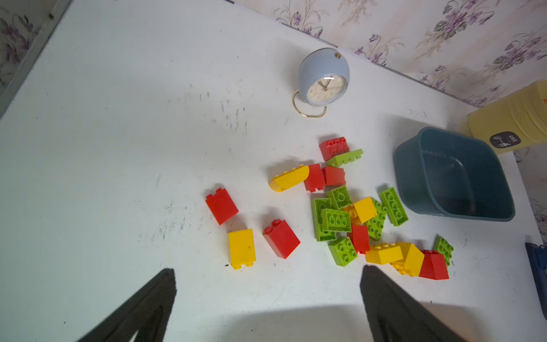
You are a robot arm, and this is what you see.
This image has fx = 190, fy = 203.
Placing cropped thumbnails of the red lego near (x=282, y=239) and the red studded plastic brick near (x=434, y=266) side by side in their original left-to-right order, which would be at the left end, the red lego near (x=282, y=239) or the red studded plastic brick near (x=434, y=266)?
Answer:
the red lego
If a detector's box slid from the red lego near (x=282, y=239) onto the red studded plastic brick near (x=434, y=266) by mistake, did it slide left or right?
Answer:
right
